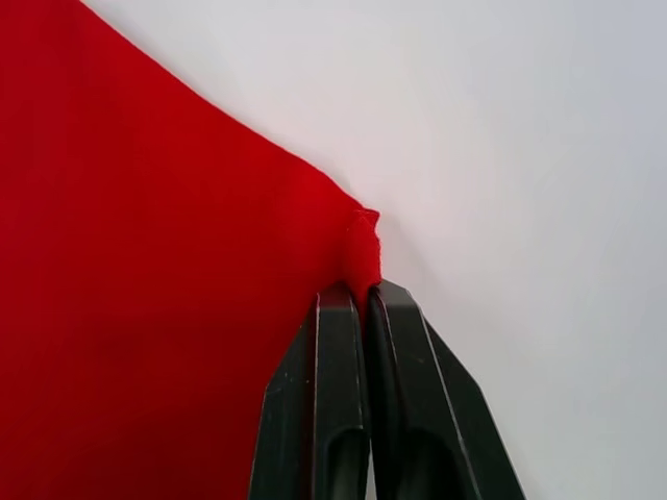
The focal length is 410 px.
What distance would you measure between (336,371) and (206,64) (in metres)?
0.108

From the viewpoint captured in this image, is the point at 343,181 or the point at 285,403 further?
the point at 343,181

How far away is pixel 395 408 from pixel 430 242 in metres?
0.054

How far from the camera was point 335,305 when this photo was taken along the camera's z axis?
0.076 m

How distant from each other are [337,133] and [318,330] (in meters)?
0.065

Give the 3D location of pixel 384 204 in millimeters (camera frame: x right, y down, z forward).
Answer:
(13, -11, 108)

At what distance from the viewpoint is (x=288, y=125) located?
117 millimetres

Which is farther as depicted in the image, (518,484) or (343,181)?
(343,181)

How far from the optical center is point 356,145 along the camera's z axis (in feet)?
0.375

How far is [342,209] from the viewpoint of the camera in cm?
10.8

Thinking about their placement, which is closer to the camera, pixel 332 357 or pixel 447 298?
pixel 332 357

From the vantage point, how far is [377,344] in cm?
7.1

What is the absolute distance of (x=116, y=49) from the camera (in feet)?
0.412

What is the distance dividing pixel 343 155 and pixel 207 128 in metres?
0.040

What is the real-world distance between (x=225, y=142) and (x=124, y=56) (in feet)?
0.151

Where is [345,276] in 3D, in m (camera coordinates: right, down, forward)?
(0.003, 0.007, 0.099)

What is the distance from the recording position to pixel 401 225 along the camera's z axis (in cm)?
10.6

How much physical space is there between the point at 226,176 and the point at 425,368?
7.6 centimetres

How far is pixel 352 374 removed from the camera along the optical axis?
0.205ft

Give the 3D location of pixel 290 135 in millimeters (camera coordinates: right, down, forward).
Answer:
(-12, -31, 116)

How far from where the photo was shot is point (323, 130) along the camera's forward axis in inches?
4.57
